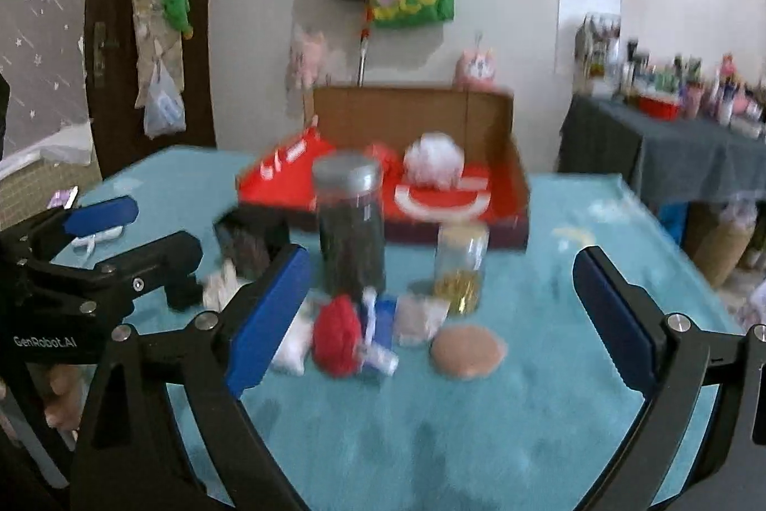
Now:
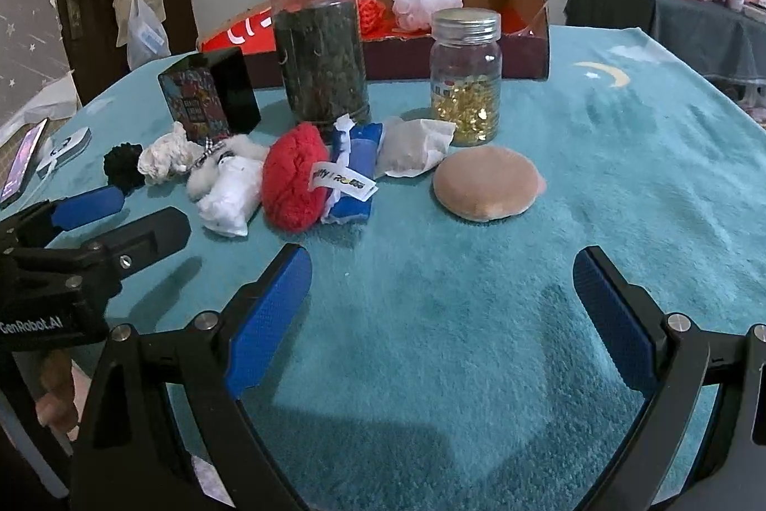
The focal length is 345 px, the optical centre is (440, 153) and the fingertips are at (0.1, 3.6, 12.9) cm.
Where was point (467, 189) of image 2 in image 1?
[453, 358]
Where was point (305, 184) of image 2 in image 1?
[350, 354]
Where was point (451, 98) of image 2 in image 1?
[448, 283]
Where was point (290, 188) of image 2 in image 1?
[339, 354]
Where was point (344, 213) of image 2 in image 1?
[371, 368]
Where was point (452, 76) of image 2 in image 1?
[450, 266]
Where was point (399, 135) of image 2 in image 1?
[409, 313]
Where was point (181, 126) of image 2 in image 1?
[231, 263]
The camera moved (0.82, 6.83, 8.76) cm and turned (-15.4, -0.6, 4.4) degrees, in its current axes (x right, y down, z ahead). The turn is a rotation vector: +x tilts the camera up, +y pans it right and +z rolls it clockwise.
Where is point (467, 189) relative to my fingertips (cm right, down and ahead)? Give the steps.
Same point in image 1: (453, 358)
Lens distortion: too large to triangulate
Depth: about 16.3 cm
Right of the camera = (x - centre x) * depth / focal length = (467 - 440) * 16.3 / 345 = 1.3 cm
Down from the camera = (y - centre y) * depth / focal length = (189 - 153) * 16.3 / 345 = 1.7 cm
Offset = (right, down, depth) - fingertips = (1.3, 1.7, 16.3) - (0.1, 3.6, 12.9) = (1.2, -1.9, 3.4) cm
Between the fingers? no
